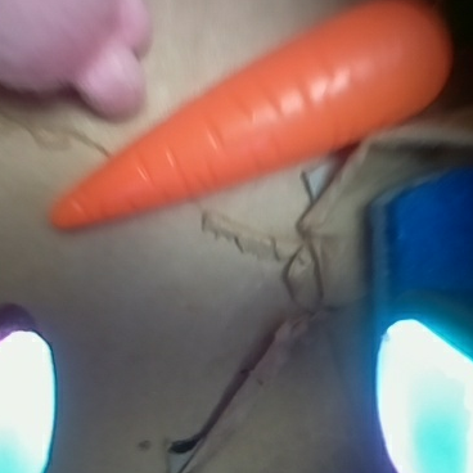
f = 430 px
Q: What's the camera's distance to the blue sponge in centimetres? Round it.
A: roughly 10 centimeters
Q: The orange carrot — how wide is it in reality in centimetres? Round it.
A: roughly 2 centimeters
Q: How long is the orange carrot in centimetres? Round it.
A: roughly 10 centimeters
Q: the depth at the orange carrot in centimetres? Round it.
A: roughly 9 centimeters
